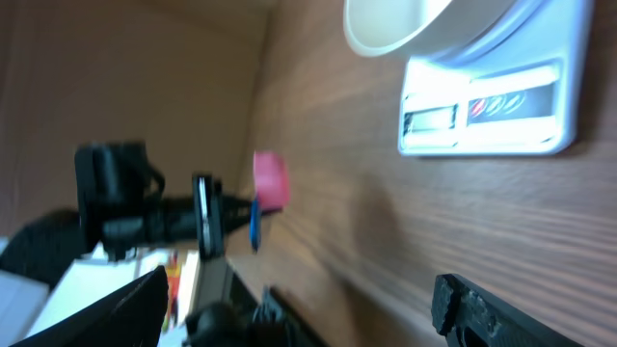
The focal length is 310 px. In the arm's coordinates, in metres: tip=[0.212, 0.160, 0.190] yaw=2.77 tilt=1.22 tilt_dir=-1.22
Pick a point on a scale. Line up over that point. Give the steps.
Scale: pixel (489, 104)
Going straight down, the gripper lands at: (600, 289)
Error right in the image ≈ -0.027 m
Error up in the image ≈ 0.136 m
Image right, in the arm's axes = (cos(yaw), sin(yaw)) = (cos(2.77), sin(2.77)) = (-0.932, 0.363)
Image up, in the arm's axes = (-sin(yaw), cos(yaw)) = (-0.363, -0.932)
Move = error right × image right + error up × image up = -0.027 × (-0.932, 0.363) + 0.136 × (-0.363, -0.932) = (-0.024, -0.137) m
Target = tip + move = (0.212, 0.160) + (-0.024, -0.137) = (0.188, 0.023) m
Distance to move = √((-0.024)² + (-0.137)²) = 0.139 m
Lined up before moving (within 0.02 m)? 0.139 ≥ 0.02, so no
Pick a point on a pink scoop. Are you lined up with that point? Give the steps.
Pink scoop: pixel (271, 178)
Going straight down, the gripper lands at: (600, 289)
Error right in the image ≈ -0.227 m
Error up in the image ≈ 0.118 m
Image right, in the arm's axes = (cos(yaw), sin(yaw)) = (cos(2.77), sin(2.77)) = (-0.932, 0.363)
Image up, in the arm's axes = (-sin(yaw), cos(yaw)) = (-0.363, -0.932)
Move = error right × image right + error up × image up = -0.227 × (-0.932, 0.363) + 0.118 × (-0.363, -0.932) = (0.169, -0.192) m
Target = tip + move = (0.212, 0.160) + (0.169, -0.192) = (0.381, -0.032) m
Distance to move = √(0.169² + (-0.192)²) = 0.256 m
Lined up (within 0.02 m)? 0.256 ≥ 0.02, so no
